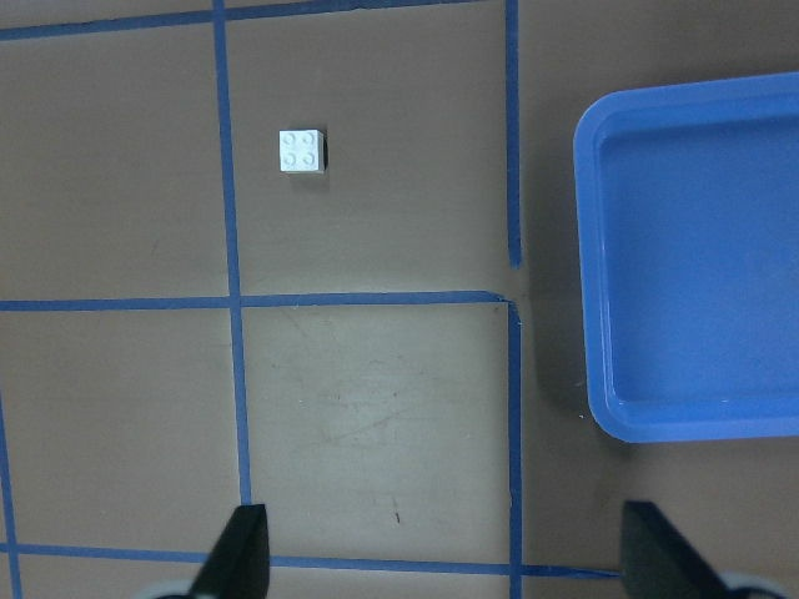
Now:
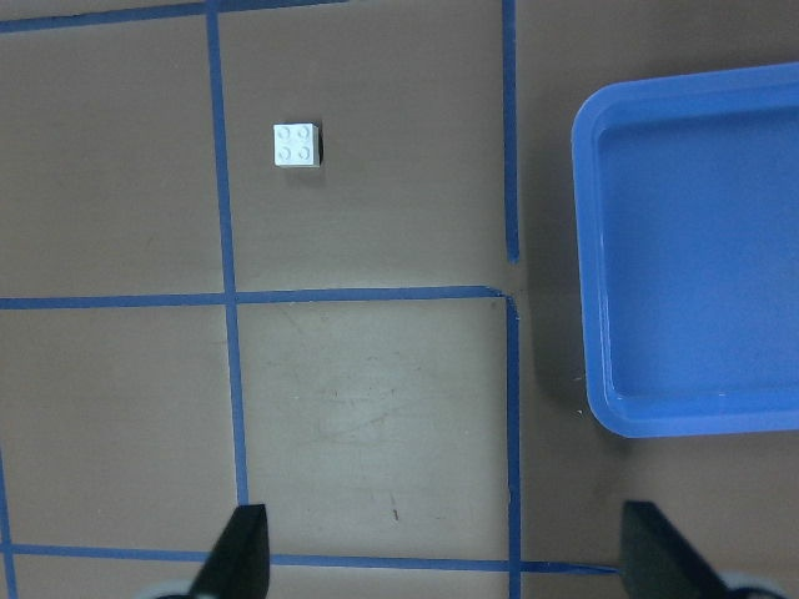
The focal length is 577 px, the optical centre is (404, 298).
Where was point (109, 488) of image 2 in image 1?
[113, 489]
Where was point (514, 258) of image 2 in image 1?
[517, 264]
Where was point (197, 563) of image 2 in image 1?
[198, 563]
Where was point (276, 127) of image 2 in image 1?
[282, 134]
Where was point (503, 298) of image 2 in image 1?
[505, 304]
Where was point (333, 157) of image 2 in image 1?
[338, 163]
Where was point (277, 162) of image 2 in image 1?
[283, 168]
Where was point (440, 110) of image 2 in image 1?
[443, 117]
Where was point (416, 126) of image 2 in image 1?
[420, 133]
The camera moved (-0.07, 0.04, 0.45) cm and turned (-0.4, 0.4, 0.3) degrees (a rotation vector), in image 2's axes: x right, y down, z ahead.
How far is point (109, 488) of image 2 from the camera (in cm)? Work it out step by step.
In image 1: (113, 489)
Lens distortion: small
With the camera's turn undone = (113, 489) rotated by (0.4, -0.4, -0.3) degrees = (110, 487)
Parallax in x = 110 - 109 = 1 px, too small to triangulate
Estimated depth: about 53.8 cm
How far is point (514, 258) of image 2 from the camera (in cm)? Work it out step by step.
In image 1: (517, 264)
Lens distortion: small
With the camera's turn undone = (517, 264) rotated by (0.4, -0.4, -0.3) degrees = (513, 259)
Parallax in x = 513 - 514 = -1 px, too small to triangulate
Estimated depth: about 47.1 cm
